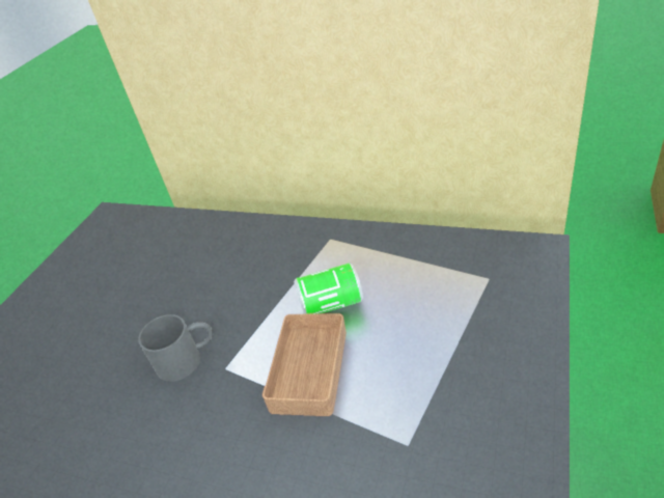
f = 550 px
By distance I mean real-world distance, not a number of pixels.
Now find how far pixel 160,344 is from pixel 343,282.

approx. 0.34m

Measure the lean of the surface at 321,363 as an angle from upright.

approx. 90 degrees

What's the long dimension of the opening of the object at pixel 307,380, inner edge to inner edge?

approx. 0.17m

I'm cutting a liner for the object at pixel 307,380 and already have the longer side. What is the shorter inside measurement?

approx. 0.10m

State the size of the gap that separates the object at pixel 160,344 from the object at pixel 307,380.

approx. 0.12m

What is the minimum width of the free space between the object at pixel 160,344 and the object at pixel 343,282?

approx. 0.16m

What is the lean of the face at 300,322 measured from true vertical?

approx. 0 degrees

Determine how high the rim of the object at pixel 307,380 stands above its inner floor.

approx. 0.04m

